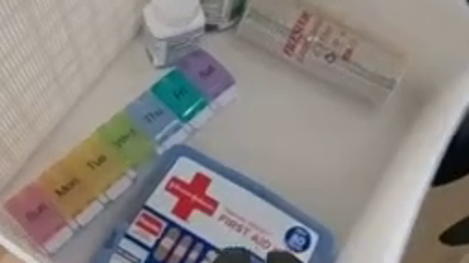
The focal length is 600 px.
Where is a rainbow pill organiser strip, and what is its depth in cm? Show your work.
Location: (88, 180)
Opposite edges: (102, 124), (140, 169)
Apparent size = √((140 − 102)² + (169 − 124)²) = 59 px
Physical size ≈ 5.2 cm
Depth = focal length × physical size ÷ apparent size = 600 × 5.2 ÷ 59 = 52.9 cm
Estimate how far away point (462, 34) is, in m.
0.502
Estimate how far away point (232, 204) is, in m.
0.484
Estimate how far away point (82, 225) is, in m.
0.488
